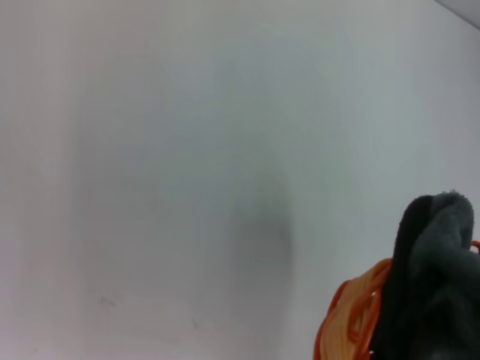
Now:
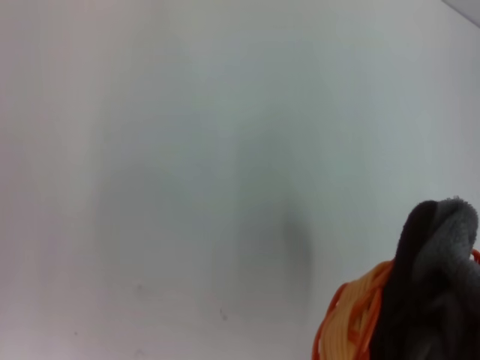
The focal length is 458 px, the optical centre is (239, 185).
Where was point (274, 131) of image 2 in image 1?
[253, 141]
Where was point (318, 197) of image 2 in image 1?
[301, 206]
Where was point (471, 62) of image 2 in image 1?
[459, 59]
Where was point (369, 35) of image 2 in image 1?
[351, 37]
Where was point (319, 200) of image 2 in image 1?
[302, 209]
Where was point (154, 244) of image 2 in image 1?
[128, 265]
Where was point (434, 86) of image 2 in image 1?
[421, 85]
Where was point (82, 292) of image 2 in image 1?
[52, 320]
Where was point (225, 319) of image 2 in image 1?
[206, 337]
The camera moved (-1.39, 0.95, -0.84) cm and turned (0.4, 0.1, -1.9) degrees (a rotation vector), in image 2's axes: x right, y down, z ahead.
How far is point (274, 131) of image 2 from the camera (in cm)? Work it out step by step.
Match in image 1: (253, 141)
Lens distortion: small
Without the rotation = (253, 141) rotated by (-0.4, -0.1, 1.9) degrees = (254, 145)
Shift in x = 254 − 274 = -20 px
Pixels from centre = 254 − 239 = 15 px
Depth = (focal length × move right − pixels from centre × move ahead) / shift = (458 × (-1.39) − 15 × (-0.84)) / (-20) = (-636.62 − (-12.6)) / (-20) = -624.02 / (-20) = 31.2 cm
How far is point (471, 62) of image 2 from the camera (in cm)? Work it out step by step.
Match in image 1: (459, 59)
Lens distortion: small
Without the rotation = (459, 59) rotated by (-0.4, -0.1, 1.9) degrees = (462, 70)
Shift in x = 462 − 471 = -9 px, too small to triangulate
Depth ≈ 48.3 cm
